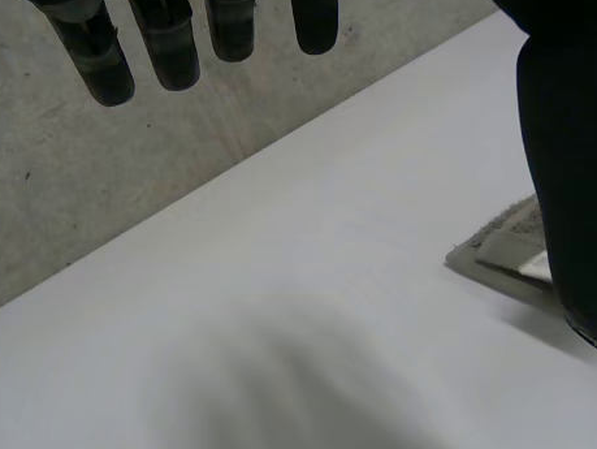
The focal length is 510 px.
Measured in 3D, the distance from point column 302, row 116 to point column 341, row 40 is 11.3 centimetres.
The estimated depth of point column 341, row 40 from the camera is 67.6 centimetres.
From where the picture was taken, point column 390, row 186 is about 40.9 centimetres away.
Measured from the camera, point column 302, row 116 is 67.1 centimetres away.
